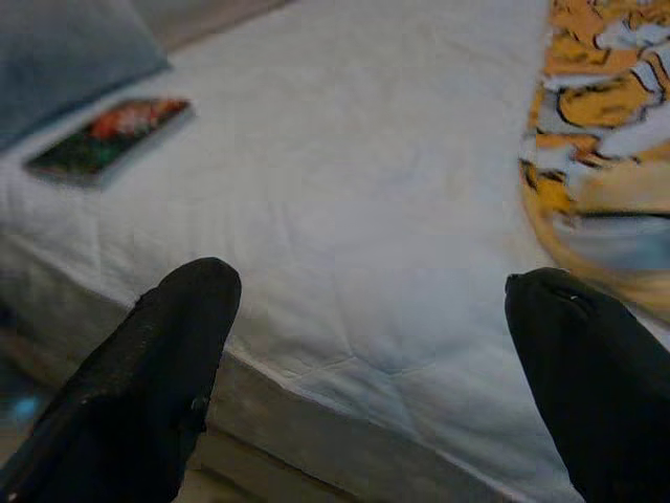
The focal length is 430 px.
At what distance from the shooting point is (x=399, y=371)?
1.106 ft

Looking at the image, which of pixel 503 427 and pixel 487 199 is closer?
pixel 503 427

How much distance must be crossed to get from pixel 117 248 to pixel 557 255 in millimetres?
421

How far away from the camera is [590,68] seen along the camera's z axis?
60.0cm

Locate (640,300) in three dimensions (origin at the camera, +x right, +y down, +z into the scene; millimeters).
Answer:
(210, 33, 300)

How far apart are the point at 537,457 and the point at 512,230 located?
180 mm

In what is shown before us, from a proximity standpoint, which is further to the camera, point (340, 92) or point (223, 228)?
point (340, 92)

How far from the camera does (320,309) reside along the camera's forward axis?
368 mm

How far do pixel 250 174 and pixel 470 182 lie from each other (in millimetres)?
245

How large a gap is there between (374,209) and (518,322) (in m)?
0.335

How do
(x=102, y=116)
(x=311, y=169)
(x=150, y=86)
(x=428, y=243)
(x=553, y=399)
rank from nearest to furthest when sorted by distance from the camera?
(x=553, y=399) → (x=428, y=243) → (x=311, y=169) → (x=102, y=116) → (x=150, y=86)

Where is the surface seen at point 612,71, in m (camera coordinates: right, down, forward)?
(0.368, -0.246, 0.579)

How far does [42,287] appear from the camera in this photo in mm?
489

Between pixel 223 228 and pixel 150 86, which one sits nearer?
pixel 223 228

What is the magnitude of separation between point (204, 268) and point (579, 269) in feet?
1.011

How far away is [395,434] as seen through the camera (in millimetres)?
356

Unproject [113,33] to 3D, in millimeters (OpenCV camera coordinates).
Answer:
(-410, -397, 768)

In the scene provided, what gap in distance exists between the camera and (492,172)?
0.447m

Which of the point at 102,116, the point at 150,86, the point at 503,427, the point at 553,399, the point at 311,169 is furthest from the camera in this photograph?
the point at 150,86

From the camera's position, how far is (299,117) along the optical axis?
0.599 metres

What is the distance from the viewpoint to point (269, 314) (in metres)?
0.383

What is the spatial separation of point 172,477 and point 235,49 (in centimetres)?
95.0

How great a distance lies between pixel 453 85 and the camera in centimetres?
63.5
